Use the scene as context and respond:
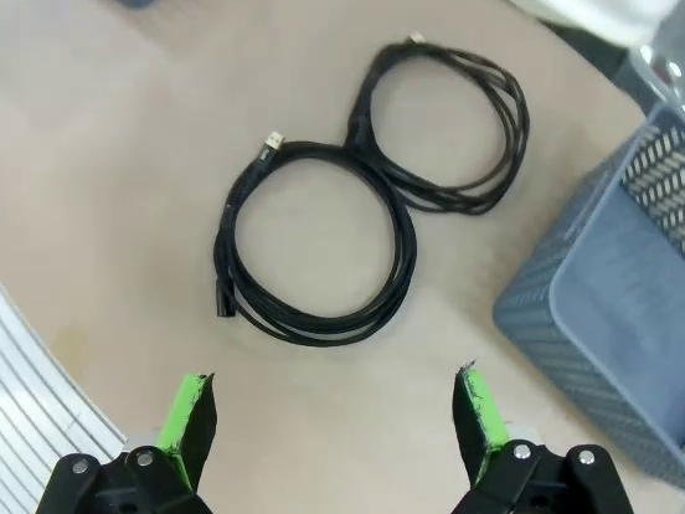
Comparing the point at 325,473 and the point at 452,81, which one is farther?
the point at 452,81

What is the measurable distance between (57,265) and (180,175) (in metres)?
0.15

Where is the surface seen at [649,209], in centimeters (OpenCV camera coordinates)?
(31.5, -4.8, 38.2)

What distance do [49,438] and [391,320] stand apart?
46.0cm

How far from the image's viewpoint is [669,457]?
0.25m

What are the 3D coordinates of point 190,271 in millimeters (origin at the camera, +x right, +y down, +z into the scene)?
(-129, 12, 367)

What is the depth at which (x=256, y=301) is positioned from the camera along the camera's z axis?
1.169 feet

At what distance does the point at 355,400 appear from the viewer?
0.35 meters

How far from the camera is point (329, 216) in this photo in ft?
1.25

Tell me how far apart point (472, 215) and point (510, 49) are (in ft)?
0.66

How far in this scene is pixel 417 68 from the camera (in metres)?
0.41

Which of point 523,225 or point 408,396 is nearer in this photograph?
point 408,396

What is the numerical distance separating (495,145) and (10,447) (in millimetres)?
698

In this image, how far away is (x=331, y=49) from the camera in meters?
0.41

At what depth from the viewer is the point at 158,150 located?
15.17 inches

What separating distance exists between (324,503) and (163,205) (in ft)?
0.96

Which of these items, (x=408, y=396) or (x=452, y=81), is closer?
(x=408, y=396)

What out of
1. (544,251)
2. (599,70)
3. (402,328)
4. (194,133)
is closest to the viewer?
(544,251)

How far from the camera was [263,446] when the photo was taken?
1.131 ft

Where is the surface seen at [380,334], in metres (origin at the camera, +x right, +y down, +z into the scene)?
(0.031, 0.064, 0.364)

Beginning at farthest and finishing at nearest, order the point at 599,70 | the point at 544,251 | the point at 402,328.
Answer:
the point at 599,70 > the point at 402,328 > the point at 544,251

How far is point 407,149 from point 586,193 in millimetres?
163

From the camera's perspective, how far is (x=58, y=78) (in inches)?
15.64
